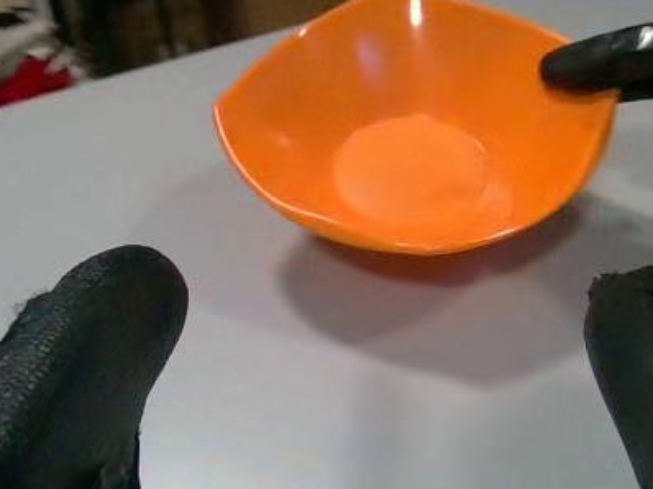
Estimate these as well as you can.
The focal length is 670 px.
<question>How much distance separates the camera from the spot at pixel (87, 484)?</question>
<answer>approximately 6.9 cm</answer>
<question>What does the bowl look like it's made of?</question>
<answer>It looks like it's made of shiny plastic.</answer>
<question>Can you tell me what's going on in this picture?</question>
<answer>An orange bowl is tilted above a pale tabletop, with a black fingertip at its rim and dark gripper fingers at the edges of the view.</answer>
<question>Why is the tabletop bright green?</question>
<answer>It isn't green; it's whitish-grey.</answer>
